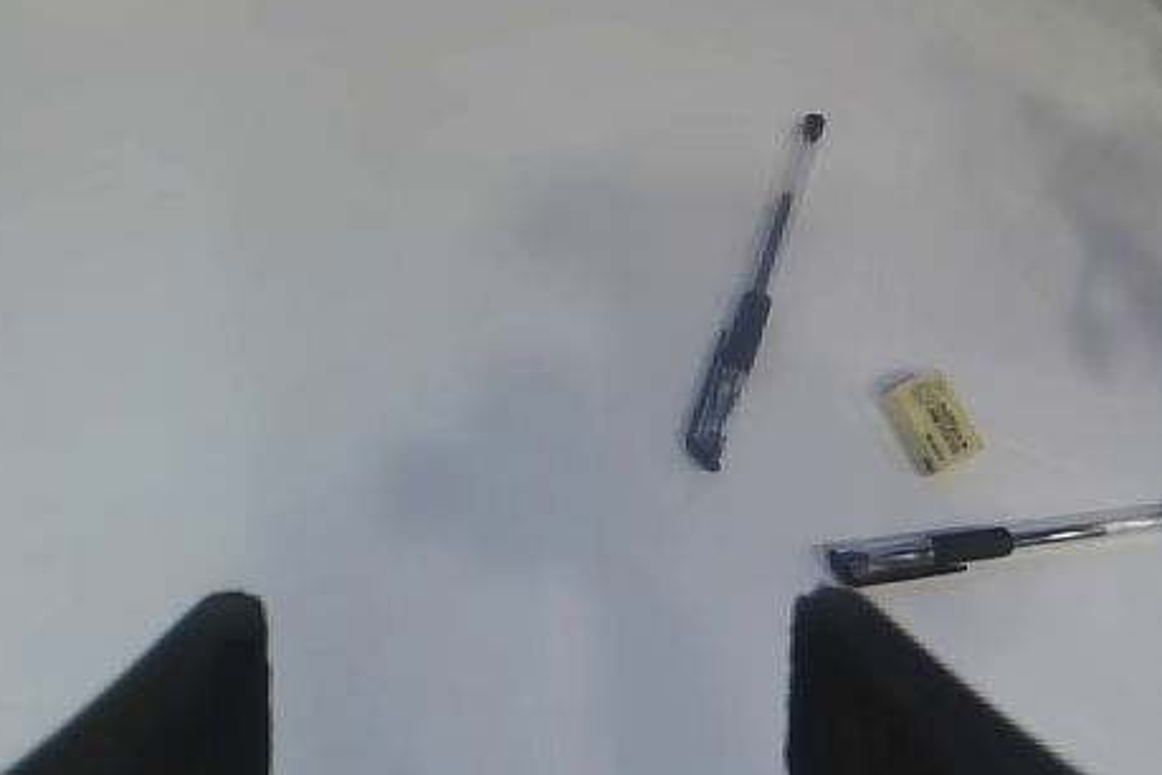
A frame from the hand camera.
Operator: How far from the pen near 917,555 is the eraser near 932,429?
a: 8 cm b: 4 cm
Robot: b
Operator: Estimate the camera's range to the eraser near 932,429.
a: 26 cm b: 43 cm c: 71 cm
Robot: b
